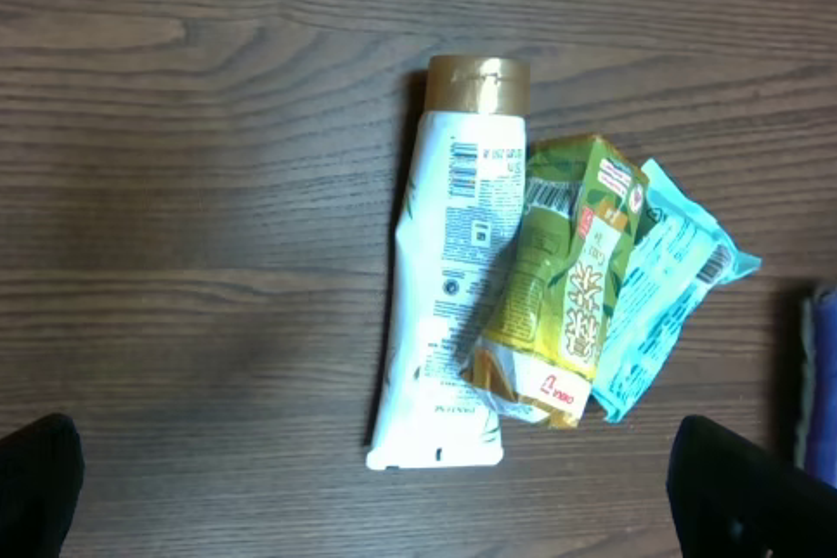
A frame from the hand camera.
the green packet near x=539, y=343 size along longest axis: 13.2 cm
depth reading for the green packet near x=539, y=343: 24.2 cm
